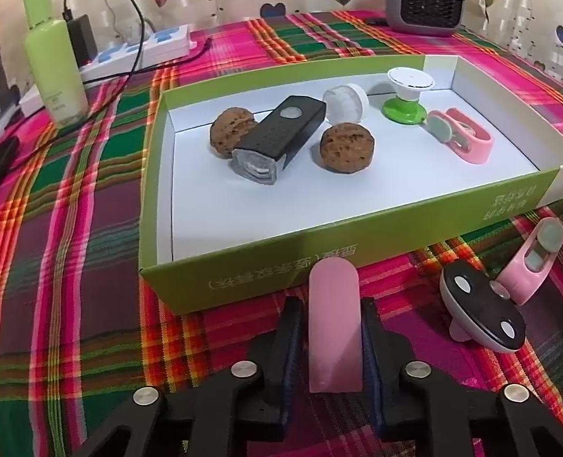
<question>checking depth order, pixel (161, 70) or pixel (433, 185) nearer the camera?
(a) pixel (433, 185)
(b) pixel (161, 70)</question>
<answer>a</answer>
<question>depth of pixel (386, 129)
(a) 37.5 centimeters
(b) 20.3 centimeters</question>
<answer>b</answer>
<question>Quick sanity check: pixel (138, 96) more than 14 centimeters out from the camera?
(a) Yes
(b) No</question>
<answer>a</answer>
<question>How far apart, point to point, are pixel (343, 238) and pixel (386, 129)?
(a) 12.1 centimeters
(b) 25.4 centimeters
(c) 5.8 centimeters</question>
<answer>a</answer>
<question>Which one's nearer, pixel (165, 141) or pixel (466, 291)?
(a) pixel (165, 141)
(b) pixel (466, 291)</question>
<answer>b</answer>
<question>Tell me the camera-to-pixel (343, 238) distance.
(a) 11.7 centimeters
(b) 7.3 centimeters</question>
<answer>a</answer>
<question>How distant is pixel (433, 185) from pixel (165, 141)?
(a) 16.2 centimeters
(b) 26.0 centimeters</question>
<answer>a</answer>
